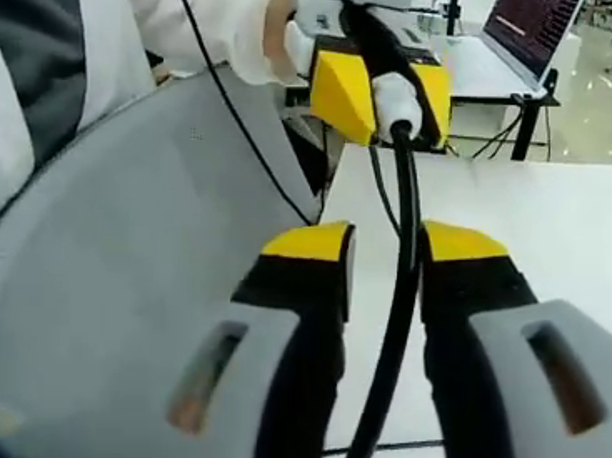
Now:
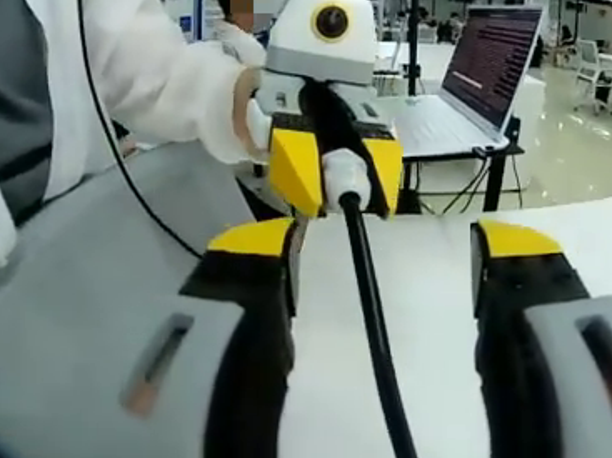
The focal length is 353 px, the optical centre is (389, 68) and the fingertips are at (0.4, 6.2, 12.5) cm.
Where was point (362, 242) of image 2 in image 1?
[411, 177]
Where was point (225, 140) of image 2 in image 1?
[253, 61]
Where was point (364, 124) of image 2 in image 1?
[408, 48]
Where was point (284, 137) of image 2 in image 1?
[331, 59]
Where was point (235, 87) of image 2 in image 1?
[268, 8]
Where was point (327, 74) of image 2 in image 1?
out of view
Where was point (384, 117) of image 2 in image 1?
[427, 44]
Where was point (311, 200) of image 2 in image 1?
[364, 127]
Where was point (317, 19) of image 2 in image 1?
out of view
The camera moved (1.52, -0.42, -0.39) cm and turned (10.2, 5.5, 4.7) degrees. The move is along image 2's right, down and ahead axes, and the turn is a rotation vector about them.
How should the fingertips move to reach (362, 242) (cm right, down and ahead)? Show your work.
Same point in image 1: (411, 177)
Lens distortion: too large to triangulate
Depth ~ 11.5 cm
Right of the camera ~ -0.9 cm
Down from the camera ~ 6.2 cm
From the fingertips = (right, down, depth) - fingertips = (-0.9, 6.2, 11.5) - (0.4, 6.2, 12.5) = (-1.3, 0.0, -1.0) cm
Is that point where the fingertips would close? yes
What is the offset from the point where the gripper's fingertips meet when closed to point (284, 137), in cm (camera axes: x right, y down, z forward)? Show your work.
Same point in image 1: (331, 59)
Lens distortion: too large to triangulate
Depth ~ 15.8 cm
Right of the camera ~ -4.9 cm
Down from the camera ~ 3.2 cm
From the fingertips = (right, down, depth) - fingertips = (-4.9, 3.2, 15.8) - (0.4, 6.2, 12.5) = (-5.3, -3.0, 3.3) cm
Is that point where the fingertips would close? no
